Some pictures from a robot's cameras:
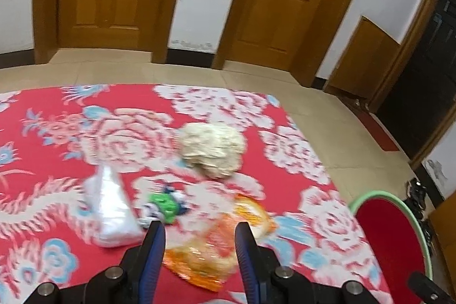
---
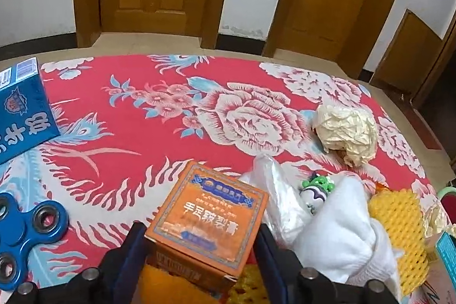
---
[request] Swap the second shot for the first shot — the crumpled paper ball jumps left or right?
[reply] Left
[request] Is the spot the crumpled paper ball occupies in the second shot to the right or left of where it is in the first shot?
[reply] Right
